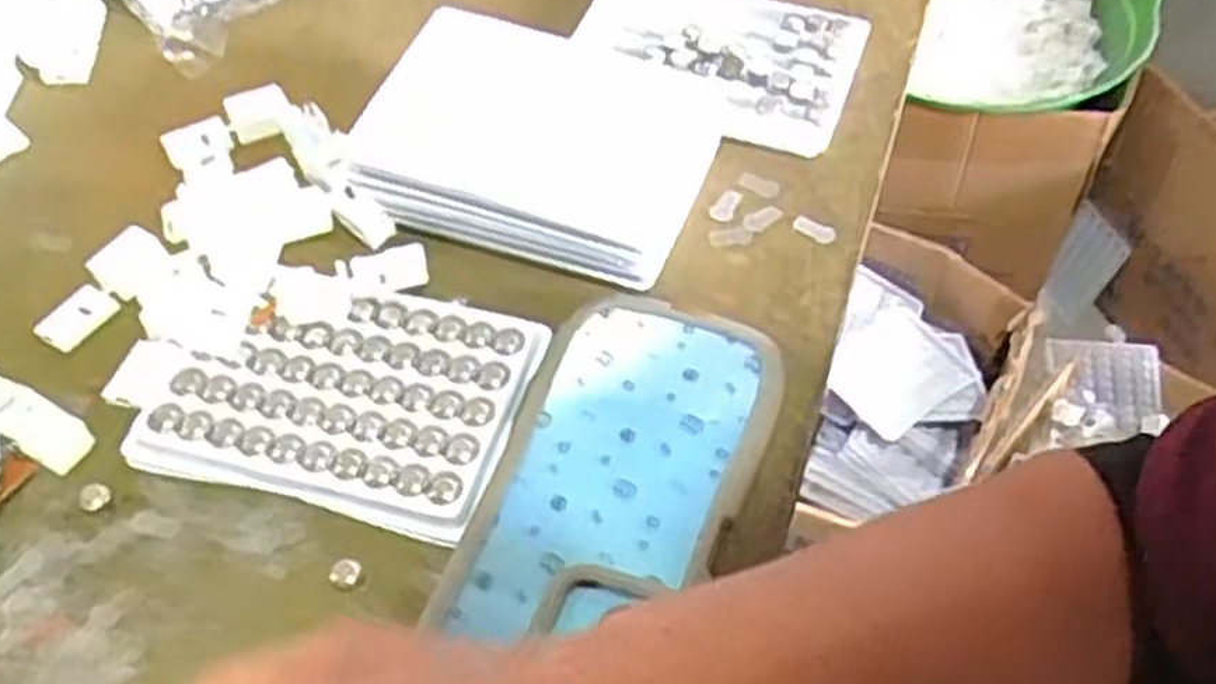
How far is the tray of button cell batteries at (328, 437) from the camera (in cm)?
39.6
